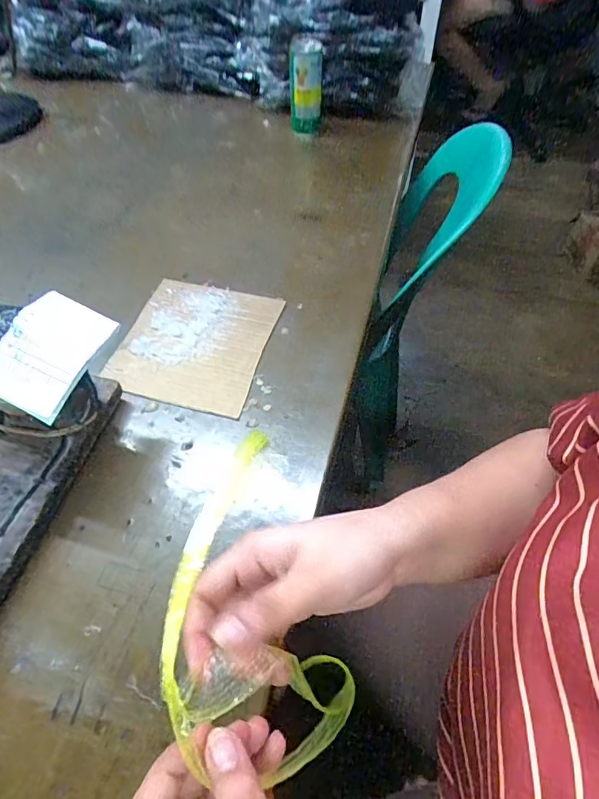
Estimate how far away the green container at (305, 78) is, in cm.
78.7
